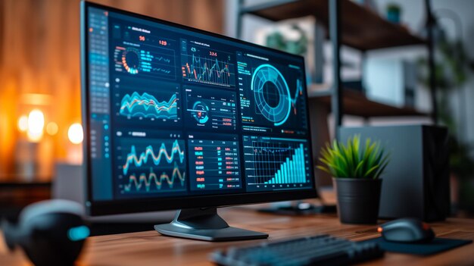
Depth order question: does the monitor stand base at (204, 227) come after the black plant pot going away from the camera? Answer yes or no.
No
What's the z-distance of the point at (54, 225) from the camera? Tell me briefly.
Maybe 123 cm.
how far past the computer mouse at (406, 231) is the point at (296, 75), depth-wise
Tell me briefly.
It's 31 cm deeper.
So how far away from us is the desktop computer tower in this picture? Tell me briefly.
Somewhere near 193 cm.
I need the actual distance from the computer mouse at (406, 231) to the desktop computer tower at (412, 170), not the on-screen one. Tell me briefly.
Estimated: 45 cm.
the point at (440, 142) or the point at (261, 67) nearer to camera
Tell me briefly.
Closer: the point at (261, 67)
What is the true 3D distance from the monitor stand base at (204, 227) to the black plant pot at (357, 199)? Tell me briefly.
My estimate is 44 cm.
